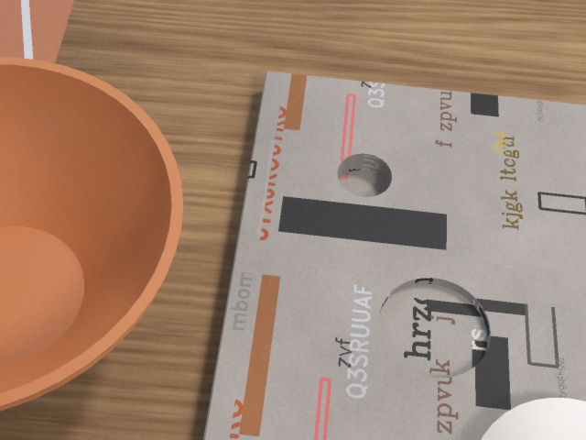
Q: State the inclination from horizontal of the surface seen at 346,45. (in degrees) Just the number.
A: 0
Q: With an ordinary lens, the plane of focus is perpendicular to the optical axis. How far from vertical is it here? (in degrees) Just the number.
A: 55
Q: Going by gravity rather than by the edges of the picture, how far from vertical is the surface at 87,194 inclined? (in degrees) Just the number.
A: 40
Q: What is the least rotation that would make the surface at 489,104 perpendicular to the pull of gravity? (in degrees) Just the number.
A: 0
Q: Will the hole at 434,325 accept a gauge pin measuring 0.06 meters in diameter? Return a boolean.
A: false
